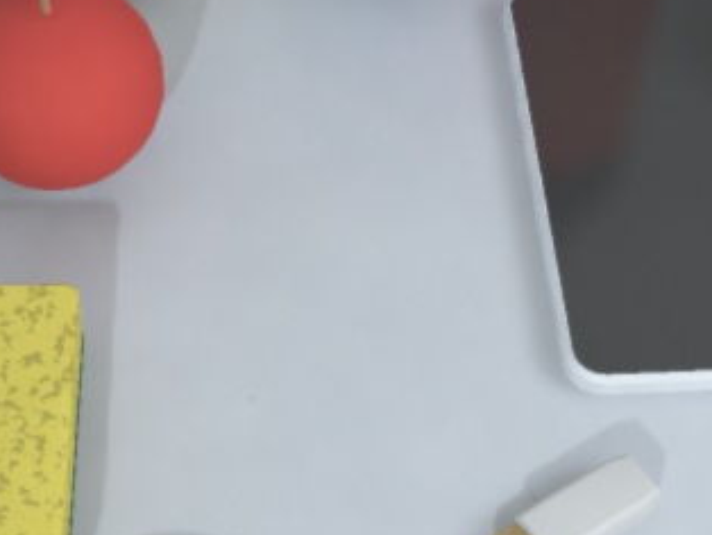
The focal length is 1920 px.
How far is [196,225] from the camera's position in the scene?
0.55 m

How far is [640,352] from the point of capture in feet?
1.71

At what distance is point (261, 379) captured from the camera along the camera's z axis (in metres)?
0.52

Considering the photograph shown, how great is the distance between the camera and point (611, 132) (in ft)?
1.87

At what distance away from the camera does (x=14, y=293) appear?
0.50m

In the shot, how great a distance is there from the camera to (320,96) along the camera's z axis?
585 mm

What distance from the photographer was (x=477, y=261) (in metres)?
0.55
